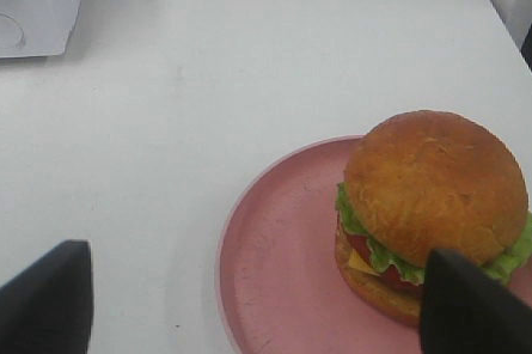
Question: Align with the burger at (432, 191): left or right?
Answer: Pretty sure it's right.

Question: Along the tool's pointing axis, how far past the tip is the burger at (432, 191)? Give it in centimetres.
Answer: About 17.6cm.

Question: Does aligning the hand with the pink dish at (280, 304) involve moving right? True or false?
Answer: True

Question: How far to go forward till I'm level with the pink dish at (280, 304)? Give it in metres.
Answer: Still 0.200m.

